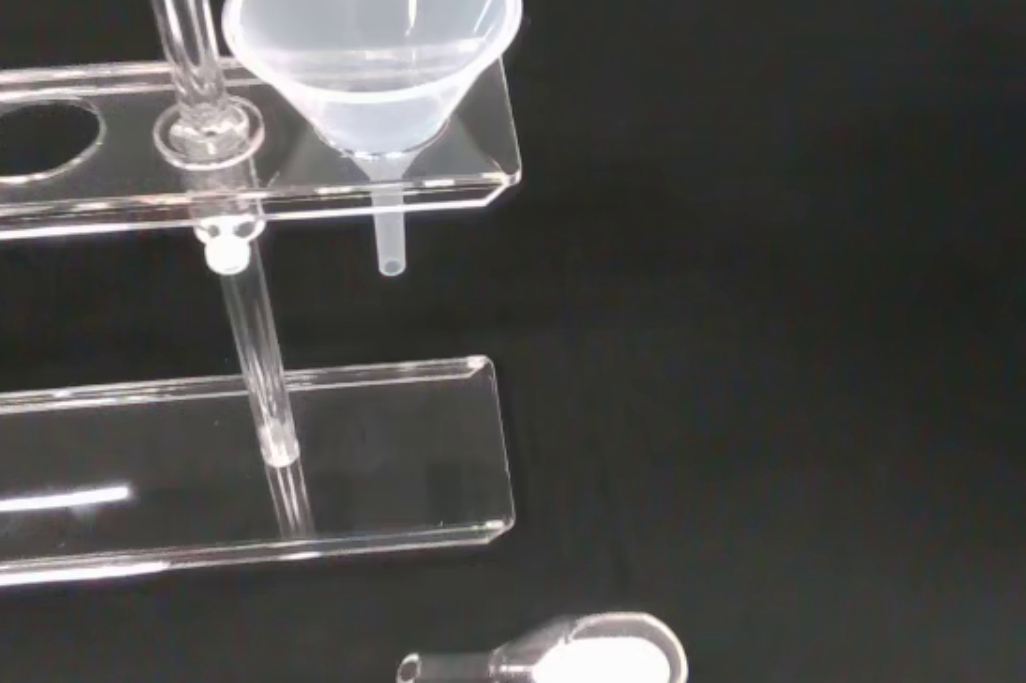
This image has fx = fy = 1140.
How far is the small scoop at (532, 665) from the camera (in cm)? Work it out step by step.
True span ≈ 10.9 cm
Endpoints: (398, 665), (687, 665)
Span in pixels = 687 - 398 = 289 px
Distance = focal length · true span / span in pixels = 1140 · 10.9 / 289 = 43.0 cm
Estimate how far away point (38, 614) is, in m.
0.462
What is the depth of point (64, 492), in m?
0.501
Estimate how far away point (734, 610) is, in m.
0.453
